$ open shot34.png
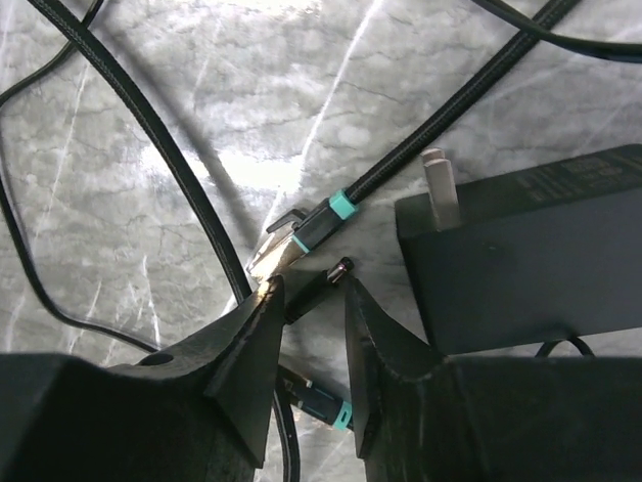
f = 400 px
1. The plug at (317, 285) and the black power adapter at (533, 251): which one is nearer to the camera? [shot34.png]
The black power adapter
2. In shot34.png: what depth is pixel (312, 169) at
13.5 cm
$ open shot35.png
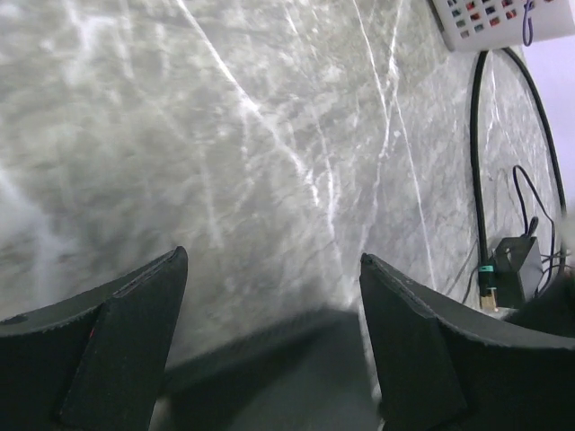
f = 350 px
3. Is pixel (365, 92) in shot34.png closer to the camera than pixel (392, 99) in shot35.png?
Yes
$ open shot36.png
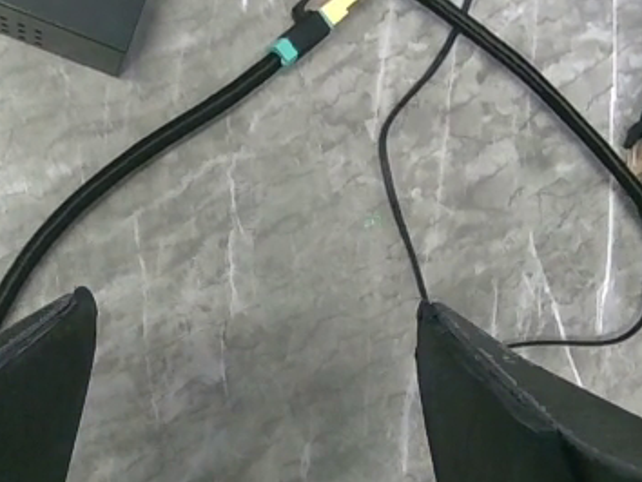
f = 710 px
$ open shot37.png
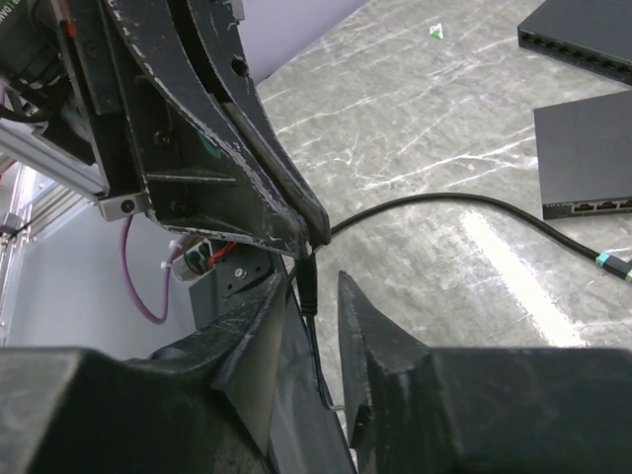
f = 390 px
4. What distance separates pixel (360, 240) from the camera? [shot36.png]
24.7 cm
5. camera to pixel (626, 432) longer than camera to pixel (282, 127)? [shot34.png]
No
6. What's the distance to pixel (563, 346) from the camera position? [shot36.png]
27.6 cm
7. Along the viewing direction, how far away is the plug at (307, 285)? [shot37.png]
14.8 cm
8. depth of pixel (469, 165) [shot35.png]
35.0 cm
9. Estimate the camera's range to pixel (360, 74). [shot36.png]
25.3 cm
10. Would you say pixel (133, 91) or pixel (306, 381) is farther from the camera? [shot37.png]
Pixel (306, 381)
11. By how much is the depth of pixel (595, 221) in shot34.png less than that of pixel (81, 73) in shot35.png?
3.8 cm
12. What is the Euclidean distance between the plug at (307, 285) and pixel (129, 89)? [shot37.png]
10.3 cm
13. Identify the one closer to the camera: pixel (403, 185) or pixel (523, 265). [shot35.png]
Pixel (403, 185)
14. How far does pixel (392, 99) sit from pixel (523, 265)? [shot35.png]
20.5 cm
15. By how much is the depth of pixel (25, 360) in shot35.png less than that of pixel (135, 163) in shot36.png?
15.7 cm
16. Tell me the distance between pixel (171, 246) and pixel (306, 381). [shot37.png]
28.8 cm
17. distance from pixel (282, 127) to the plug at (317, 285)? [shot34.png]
5.7 cm
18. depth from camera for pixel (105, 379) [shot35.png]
8.5 cm
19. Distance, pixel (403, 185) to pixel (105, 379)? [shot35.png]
24.0 cm
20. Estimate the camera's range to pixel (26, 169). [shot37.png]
94.2 cm
